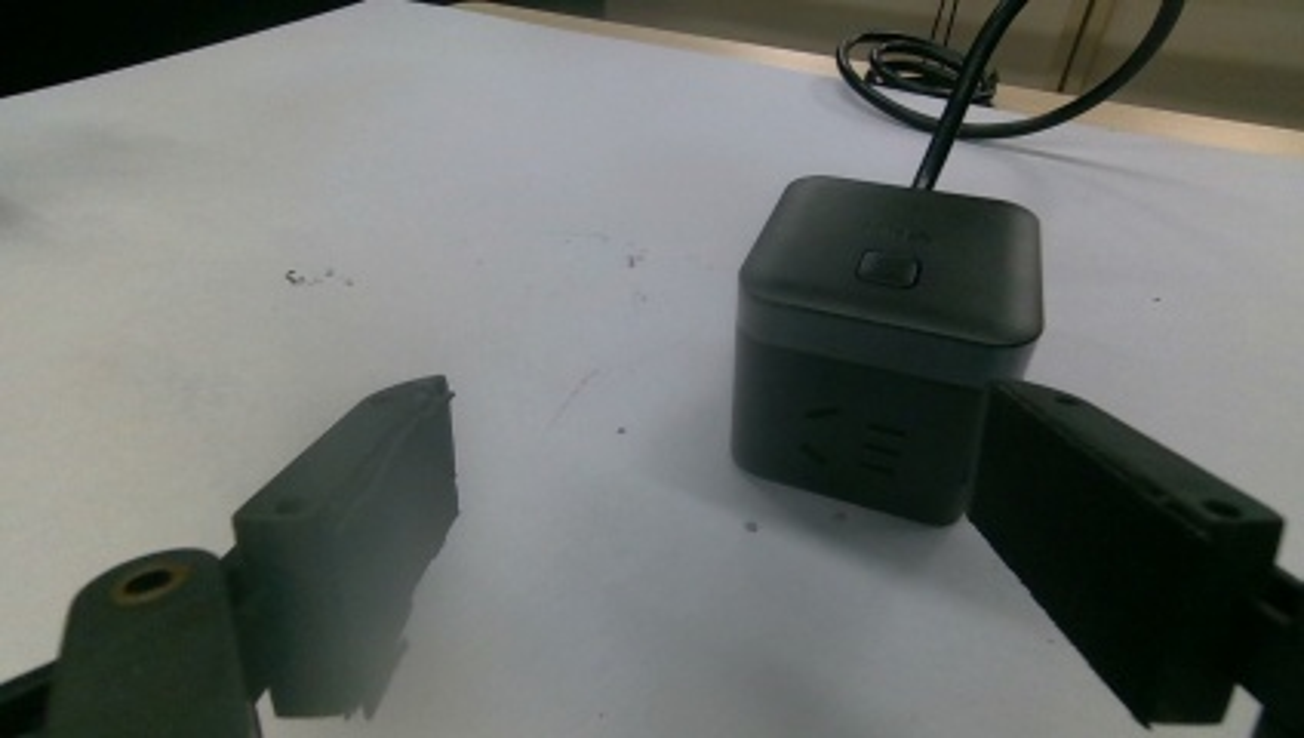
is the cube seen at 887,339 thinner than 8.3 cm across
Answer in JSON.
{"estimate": true}

